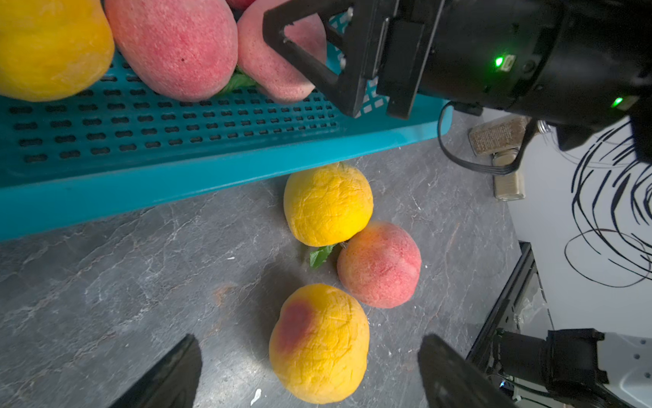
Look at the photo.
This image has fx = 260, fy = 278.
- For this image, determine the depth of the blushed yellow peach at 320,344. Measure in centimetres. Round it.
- Depth: 17 cm.
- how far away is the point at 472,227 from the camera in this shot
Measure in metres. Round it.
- I'd say 0.48 m.
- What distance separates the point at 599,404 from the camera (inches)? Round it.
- 14 in, roughly.
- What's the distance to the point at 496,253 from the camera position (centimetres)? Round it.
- Maybe 54 cm.
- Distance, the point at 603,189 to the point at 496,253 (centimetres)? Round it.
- Approximately 24 cm.
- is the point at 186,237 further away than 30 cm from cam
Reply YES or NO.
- NO
